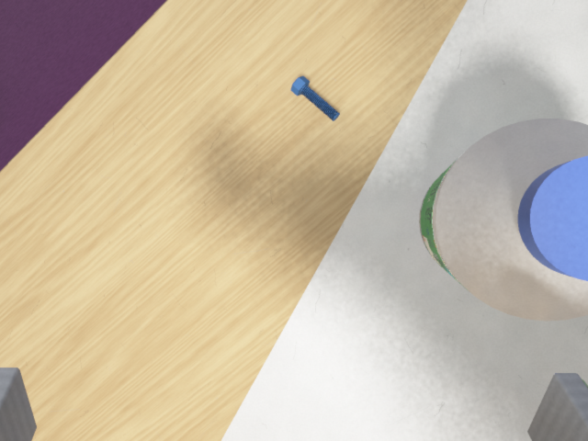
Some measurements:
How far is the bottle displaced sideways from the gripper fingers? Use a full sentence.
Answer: Measured sideways from the fingers, the position of the bottle is 64 mm to the right.
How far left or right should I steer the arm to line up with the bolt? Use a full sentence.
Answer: The off-center distance of the bolt from the gripper centerline is 30 mm to the right.
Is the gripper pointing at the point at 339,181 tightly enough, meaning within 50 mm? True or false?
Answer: False
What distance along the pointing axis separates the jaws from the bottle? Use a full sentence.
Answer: Looking down the gripper's axis, the fingertips are behind the bottle by 31 mm.
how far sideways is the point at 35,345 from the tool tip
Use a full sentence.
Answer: Measured sideways from the fingers, the position of the point at 35,345 is 148 mm to the left.
